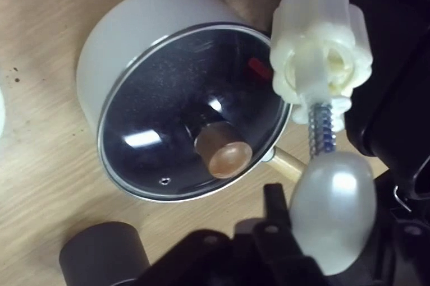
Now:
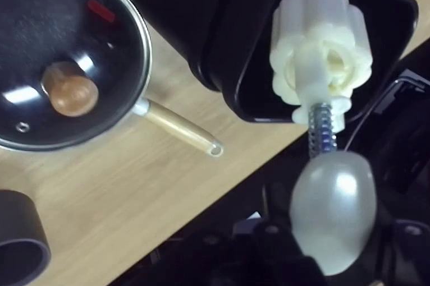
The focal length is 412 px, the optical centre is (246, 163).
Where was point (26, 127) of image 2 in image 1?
[168, 181]
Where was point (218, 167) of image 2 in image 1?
hidden
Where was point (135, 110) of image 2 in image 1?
[263, 159]
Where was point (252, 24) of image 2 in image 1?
out of view
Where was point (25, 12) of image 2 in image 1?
[183, 69]
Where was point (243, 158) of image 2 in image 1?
hidden
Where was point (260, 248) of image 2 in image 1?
on the gripper
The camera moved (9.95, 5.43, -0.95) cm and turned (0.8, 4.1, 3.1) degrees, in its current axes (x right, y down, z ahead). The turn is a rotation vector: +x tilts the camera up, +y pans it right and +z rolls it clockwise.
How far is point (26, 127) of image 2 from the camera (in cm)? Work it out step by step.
Same point in image 1: (168, 181)
Lens distortion: small
Corrected for the turn = (168, 181) rotated by (-0.8, -4.1, -3.1) degrees = (138, 192)
Shift in x = 138 - 26 = 112 px
Pixels from centre = 138 - 246 = -108 px
Depth = (focal length × move right - pixels from centre × move ahead) / shift = (412 × 9.95 - (-108) × (-0.95)) / 112 = (4099.4 - 102.6) / 112 = 3996.8 / 112 = 35.7 cm
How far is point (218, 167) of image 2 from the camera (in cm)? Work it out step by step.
Same point in image 1: hidden, so can't triangulate
Estimated depth ≈ 69.8 cm
